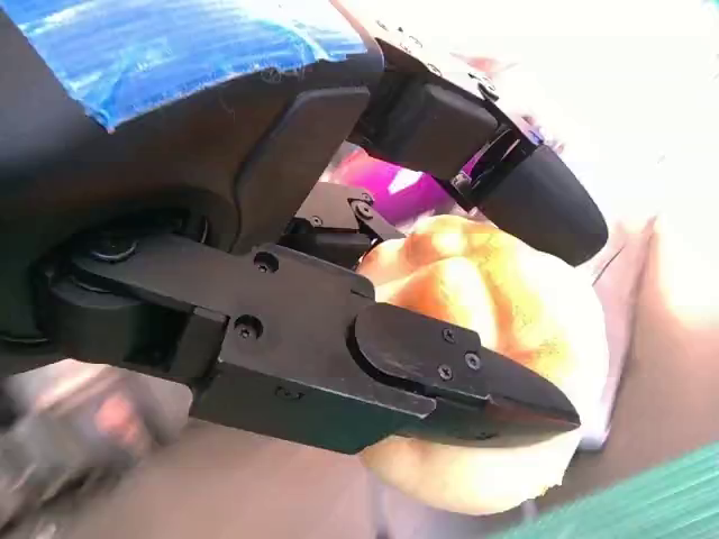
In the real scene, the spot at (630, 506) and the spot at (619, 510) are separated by 0.009 m, point to point.
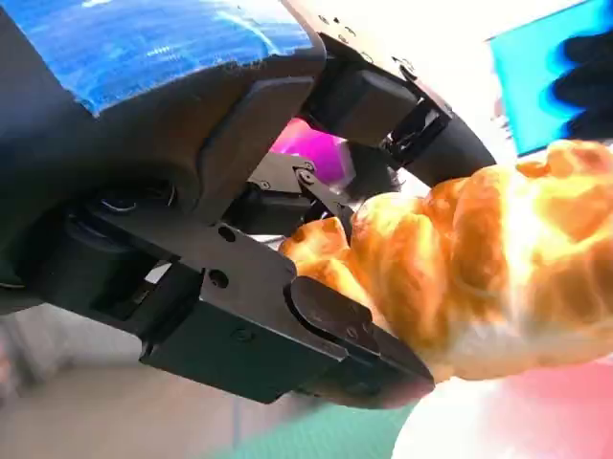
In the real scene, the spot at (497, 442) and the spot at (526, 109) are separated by 1.007 m, point to point.
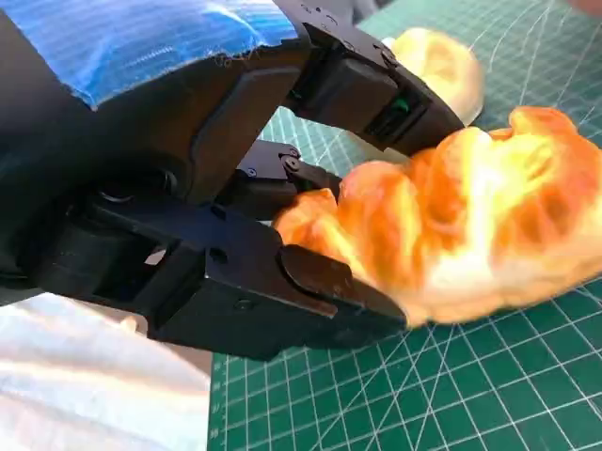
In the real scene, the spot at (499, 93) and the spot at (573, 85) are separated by 0.030 m, point to point.
